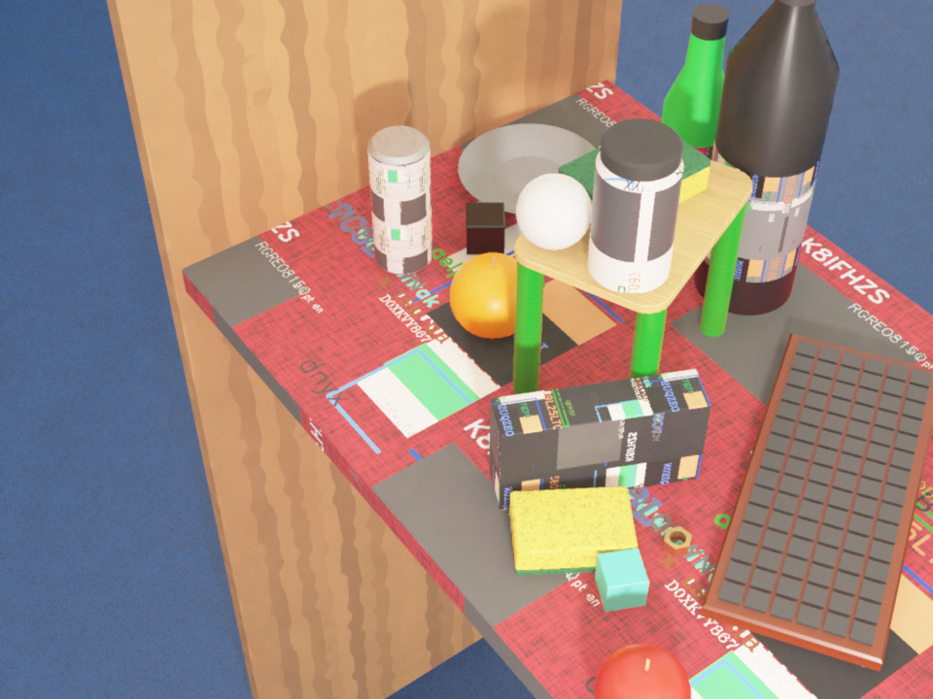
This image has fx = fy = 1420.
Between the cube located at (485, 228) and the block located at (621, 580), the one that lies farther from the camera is the cube.
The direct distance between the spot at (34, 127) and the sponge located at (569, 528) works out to 88.4 inches.
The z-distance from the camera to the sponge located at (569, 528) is 41.5 inches.
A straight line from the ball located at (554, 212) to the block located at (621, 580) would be 10.7 inches long.
